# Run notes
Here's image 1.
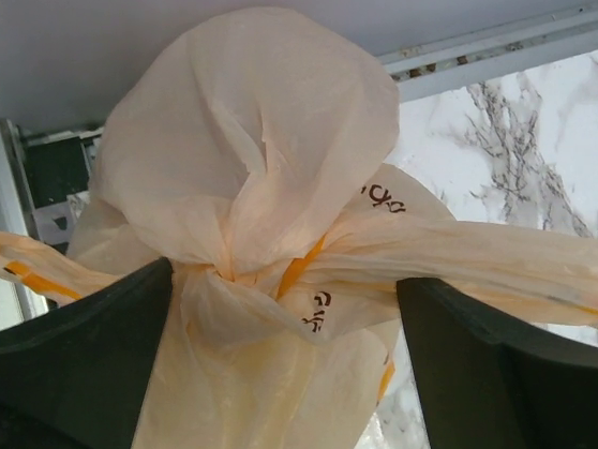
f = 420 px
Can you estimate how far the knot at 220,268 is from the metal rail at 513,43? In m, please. 0.371 m
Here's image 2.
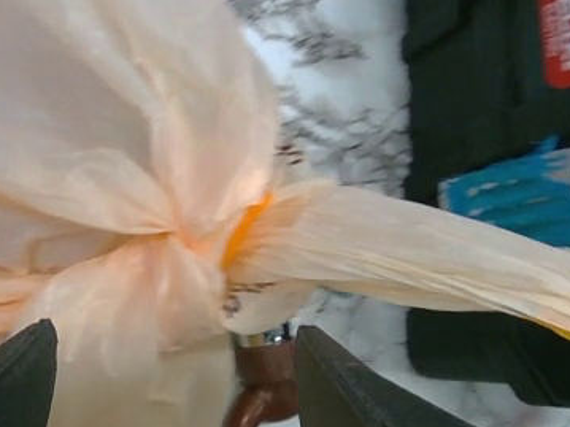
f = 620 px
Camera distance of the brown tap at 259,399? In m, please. 0.352 m
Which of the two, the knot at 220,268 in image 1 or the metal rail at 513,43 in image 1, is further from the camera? the metal rail
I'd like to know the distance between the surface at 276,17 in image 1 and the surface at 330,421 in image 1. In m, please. 0.196 m
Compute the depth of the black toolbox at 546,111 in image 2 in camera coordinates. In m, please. 0.370 m
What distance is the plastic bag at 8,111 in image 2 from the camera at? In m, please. 0.187 m
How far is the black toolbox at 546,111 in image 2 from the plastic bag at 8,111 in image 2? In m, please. 0.295 m
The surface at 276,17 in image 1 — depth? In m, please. 0.201 m
